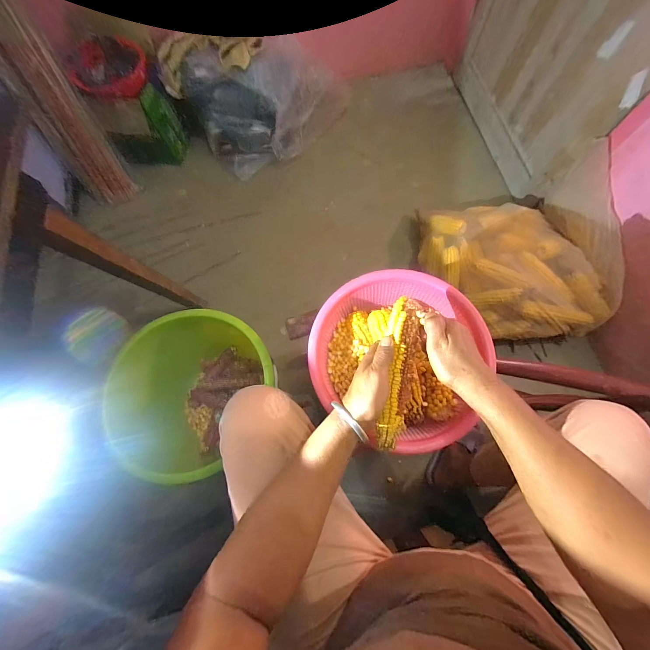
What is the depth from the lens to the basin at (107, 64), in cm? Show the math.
Opposite edges: (66, 66), (147, 66)
True span across the line of sight ≈ 28.5 cm
Apparent span = 147 - 66 = 81 px
Focal length ≈ 280 px
Distance from the camera = focal length * true span / apparent span = 280 * 28.5 / 81 = 98.5 cm
